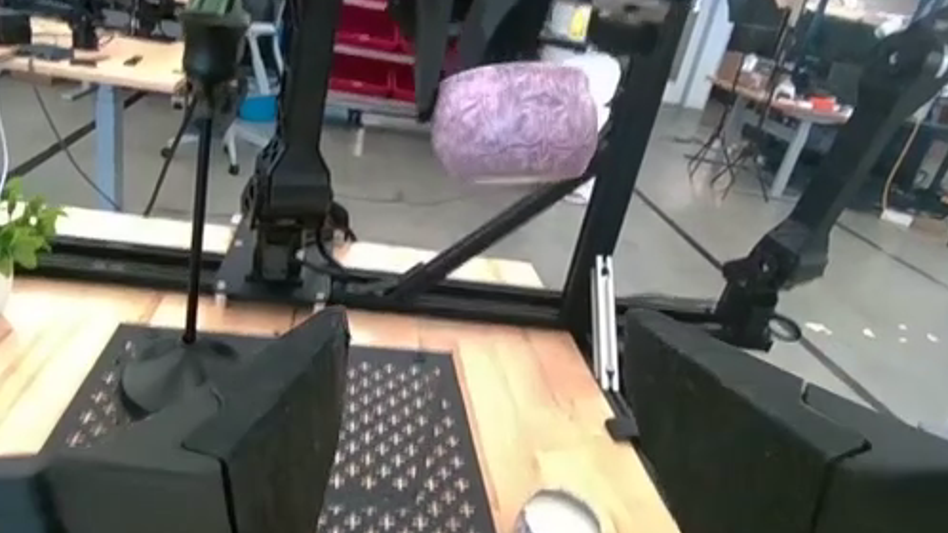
sensor-to-patterned cup at pixel (x=520, y=120) distance: 21.1cm
wrist-cam end effector alignment to the patterned cup at pixel (x=520, y=120): right: 1.9cm, up: 1.9cm
